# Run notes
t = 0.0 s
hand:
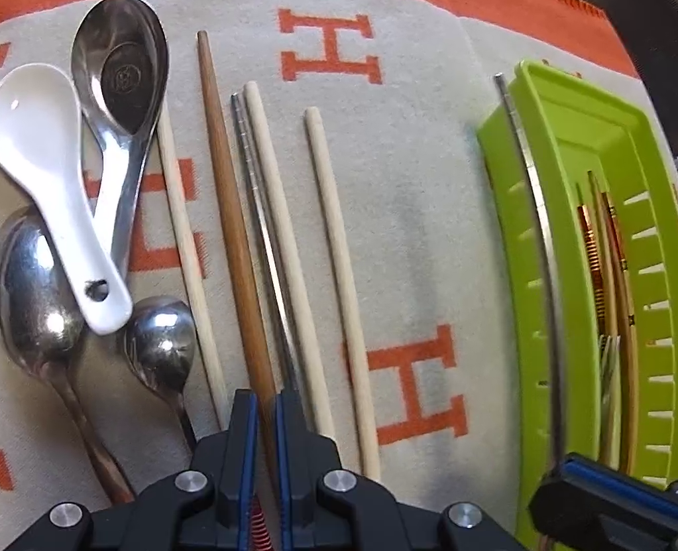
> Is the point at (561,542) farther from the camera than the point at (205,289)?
no
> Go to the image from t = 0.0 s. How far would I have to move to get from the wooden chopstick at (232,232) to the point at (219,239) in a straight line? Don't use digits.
five millimetres
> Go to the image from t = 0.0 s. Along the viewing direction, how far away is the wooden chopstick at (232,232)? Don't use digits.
one hundred thirty-three millimetres
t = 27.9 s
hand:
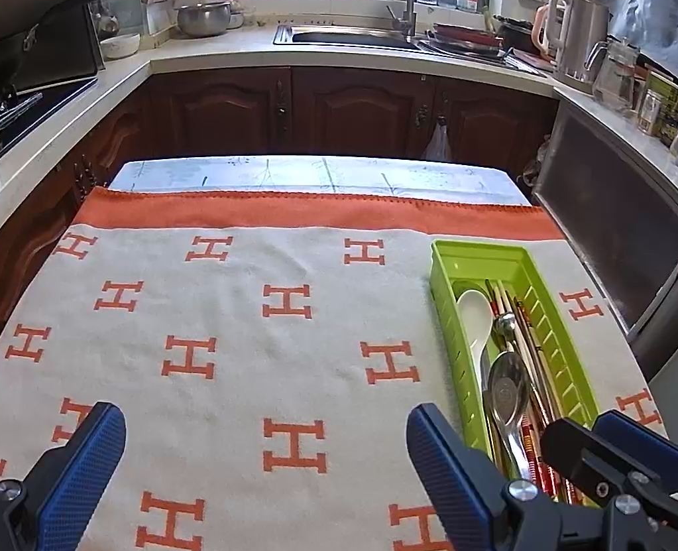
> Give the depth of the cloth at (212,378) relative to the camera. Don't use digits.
three hundred fifteen millimetres
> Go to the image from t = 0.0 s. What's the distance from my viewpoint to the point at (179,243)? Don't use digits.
one hundred twenty-seven millimetres
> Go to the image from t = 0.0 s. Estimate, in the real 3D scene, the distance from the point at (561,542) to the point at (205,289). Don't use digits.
one hundred thirty-four millimetres
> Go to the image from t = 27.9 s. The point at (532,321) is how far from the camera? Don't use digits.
three hundred eighty-nine millimetres
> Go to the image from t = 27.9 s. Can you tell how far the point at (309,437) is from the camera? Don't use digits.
two hundred eighty-seven millimetres
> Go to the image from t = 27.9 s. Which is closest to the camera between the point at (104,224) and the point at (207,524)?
the point at (207,524)
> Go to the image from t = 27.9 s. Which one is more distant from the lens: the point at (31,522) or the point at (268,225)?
the point at (268,225)
